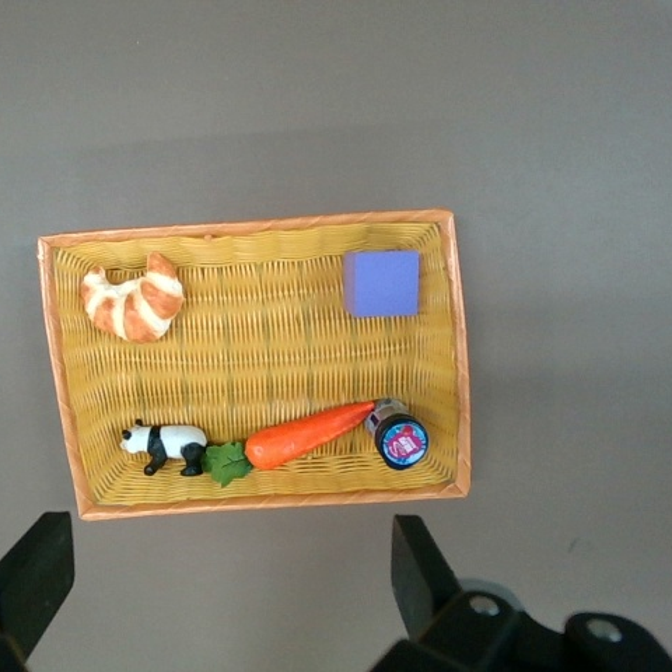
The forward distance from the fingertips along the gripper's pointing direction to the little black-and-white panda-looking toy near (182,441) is 393 millimeters.
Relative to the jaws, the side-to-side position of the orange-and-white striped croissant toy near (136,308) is 117 millimeters to the left.
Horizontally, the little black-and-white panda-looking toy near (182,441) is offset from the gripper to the left.
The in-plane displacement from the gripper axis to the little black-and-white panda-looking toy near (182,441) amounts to 77 millimeters to the left and 76 millimeters down.
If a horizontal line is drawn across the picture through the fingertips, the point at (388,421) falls above it.
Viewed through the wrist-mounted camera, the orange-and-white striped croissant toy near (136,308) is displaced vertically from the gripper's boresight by 62 millimeters up.
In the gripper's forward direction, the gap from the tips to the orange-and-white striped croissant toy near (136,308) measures 371 millimeters.
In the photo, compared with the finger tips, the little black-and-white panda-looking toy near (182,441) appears higher.
